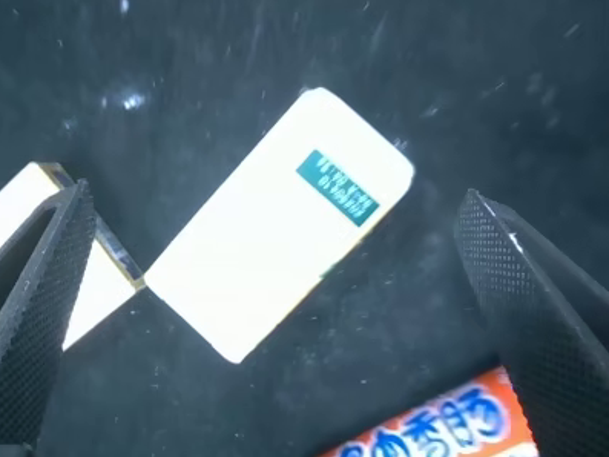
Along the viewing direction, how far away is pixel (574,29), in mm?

174

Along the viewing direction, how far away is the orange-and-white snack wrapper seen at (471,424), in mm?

169

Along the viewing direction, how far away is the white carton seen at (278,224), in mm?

146

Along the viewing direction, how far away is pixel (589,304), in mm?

96

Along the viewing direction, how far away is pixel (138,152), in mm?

185

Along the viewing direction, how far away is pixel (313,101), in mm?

144

